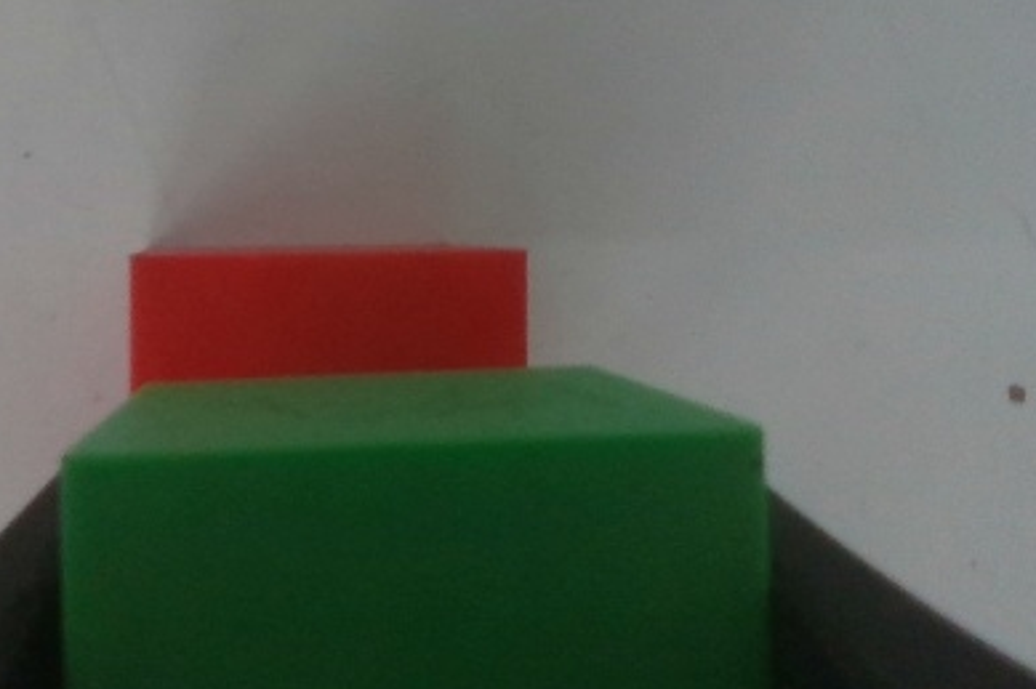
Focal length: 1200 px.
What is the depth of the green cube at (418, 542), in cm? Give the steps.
True span: about 5.6 cm
Edges: (62, 542), (768, 542)
Apparent span = 768 - 62 = 706 px
Distance = focal length * true span / apparent span = 1200 * 5.6 / 706 = 9.5 cm
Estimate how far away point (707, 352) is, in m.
0.205
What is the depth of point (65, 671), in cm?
9.2
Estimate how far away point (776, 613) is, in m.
0.088
